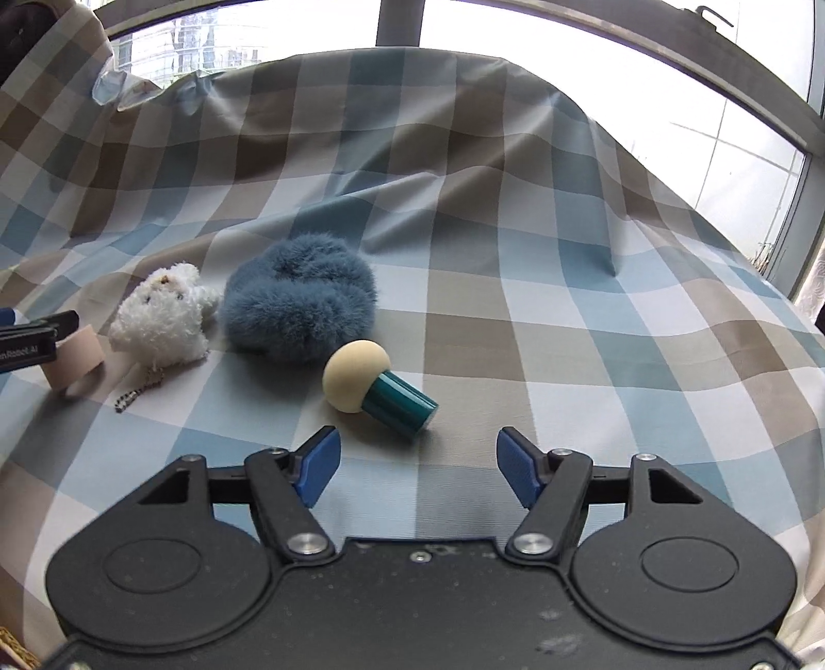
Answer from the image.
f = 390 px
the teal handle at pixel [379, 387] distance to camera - 17 centimeters
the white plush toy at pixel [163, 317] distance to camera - 18 centimeters
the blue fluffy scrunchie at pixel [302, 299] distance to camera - 19 centimeters
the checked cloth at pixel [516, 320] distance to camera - 27 centimeters
